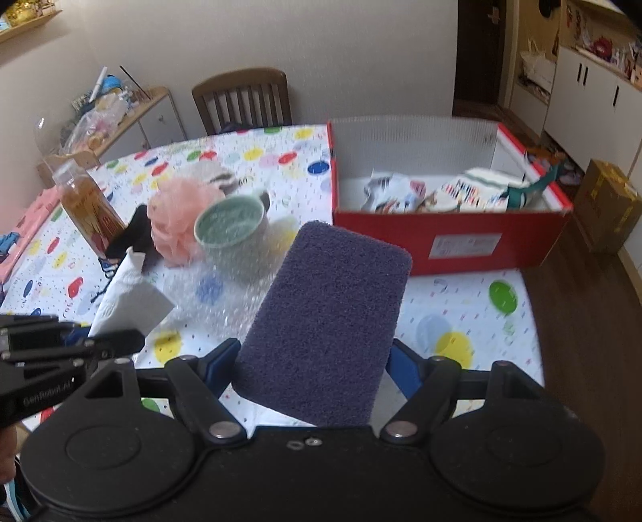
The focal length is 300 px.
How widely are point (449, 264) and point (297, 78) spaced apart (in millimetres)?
1130

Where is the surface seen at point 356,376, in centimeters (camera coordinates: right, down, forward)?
(1.8, 4.3, 12.2)

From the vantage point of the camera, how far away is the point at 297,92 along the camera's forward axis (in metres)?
1.119

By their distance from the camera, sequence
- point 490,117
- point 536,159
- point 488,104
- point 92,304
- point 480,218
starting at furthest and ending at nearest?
point 488,104 > point 490,117 > point 536,159 > point 92,304 > point 480,218

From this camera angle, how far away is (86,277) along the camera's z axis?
1.359 feet

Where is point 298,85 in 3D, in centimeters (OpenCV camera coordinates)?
(-6.7, -80.6, 109.1)

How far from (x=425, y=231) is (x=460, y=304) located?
103 mm

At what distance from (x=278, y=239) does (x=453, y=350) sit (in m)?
0.261

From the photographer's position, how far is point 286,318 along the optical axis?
0.430ft

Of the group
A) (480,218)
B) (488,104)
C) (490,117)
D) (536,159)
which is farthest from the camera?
(488,104)

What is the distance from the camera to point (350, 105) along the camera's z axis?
3.798ft

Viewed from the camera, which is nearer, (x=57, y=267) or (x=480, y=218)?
(x=480, y=218)

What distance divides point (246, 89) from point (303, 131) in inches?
29.46

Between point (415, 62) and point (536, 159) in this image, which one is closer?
point (415, 62)

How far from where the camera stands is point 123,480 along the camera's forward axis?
35 millimetres

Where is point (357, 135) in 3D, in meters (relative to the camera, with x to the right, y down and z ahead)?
(0.063, -0.204, 0.401)

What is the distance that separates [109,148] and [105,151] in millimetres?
25

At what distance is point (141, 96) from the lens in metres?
1.001

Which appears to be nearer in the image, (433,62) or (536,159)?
(433,62)

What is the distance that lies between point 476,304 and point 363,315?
0.239 m

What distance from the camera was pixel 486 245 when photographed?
0.283 meters

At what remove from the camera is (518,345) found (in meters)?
0.266

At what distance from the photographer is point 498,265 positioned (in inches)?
12.37
